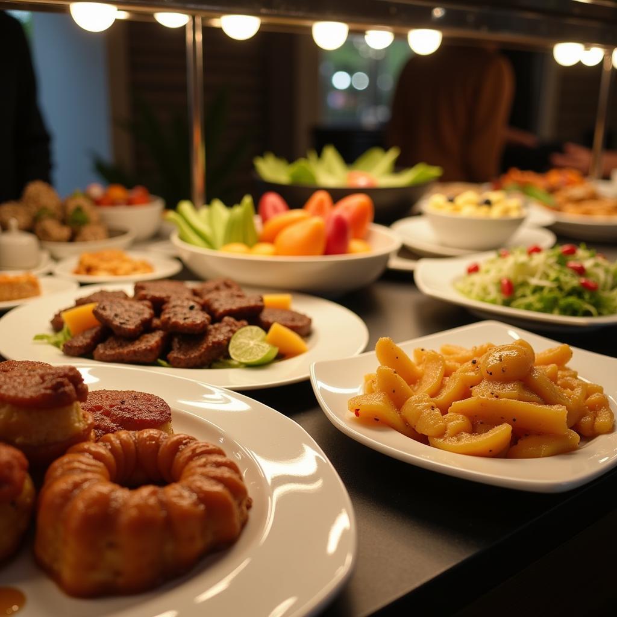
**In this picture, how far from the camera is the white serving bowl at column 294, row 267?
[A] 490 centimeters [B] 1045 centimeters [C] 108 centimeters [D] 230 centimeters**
C

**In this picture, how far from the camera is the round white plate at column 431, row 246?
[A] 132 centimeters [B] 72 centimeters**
A

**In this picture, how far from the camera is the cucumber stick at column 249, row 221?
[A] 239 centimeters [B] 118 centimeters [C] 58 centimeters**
B

